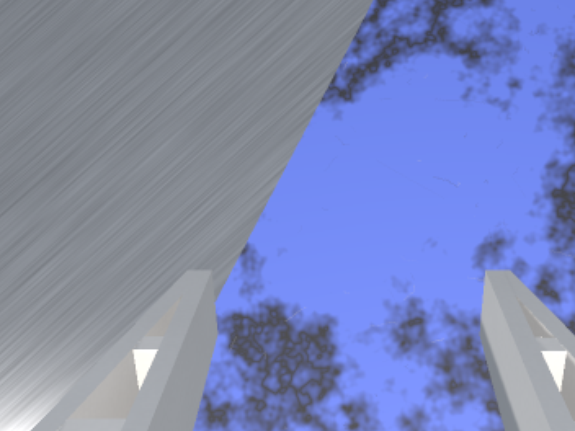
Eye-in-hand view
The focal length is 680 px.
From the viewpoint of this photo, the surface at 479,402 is 22.9 cm away.
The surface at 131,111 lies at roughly 28.8 cm from the camera.
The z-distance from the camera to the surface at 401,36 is 26.6 cm.
